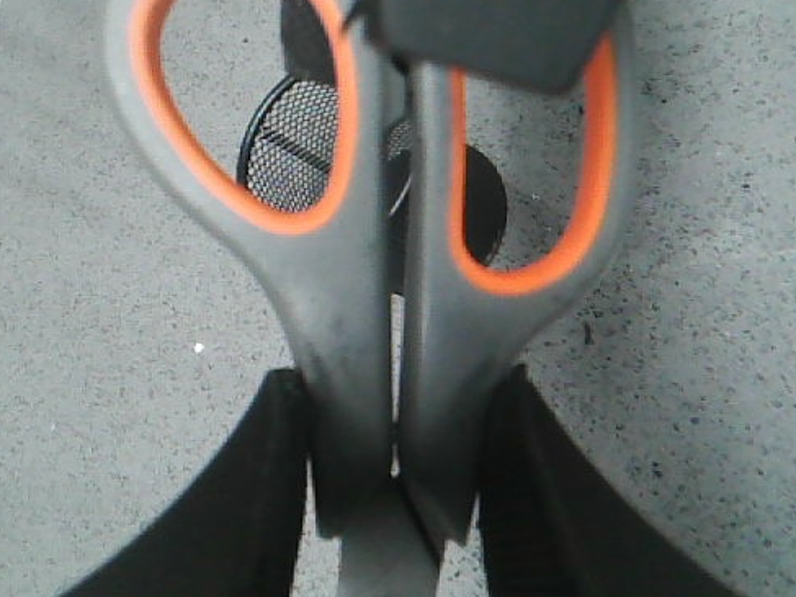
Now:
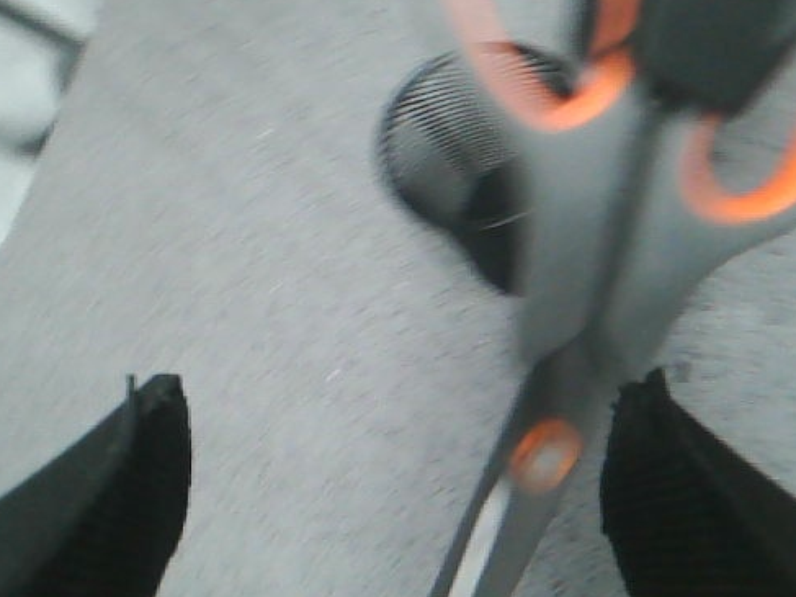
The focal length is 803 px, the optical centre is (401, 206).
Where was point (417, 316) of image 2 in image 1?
hidden
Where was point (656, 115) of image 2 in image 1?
moved
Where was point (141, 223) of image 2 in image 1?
[61, 314]
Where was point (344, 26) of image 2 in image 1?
[211, 69]
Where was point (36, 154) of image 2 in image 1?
out of view
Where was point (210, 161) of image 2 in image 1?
[113, 235]
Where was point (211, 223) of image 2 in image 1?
[127, 297]
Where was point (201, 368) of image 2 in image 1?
[147, 446]
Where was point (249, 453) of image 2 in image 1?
hidden
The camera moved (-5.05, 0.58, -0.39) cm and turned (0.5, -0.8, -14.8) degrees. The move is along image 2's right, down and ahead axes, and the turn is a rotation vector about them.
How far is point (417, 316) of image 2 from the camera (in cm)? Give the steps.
Same point in image 1: hidden, so can't triangulate
Estimated depth: about 40.5 cm
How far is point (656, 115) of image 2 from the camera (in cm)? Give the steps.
Same point in image 1: it moved, so can't triangulate
Estimated depth: about 14.0 cm
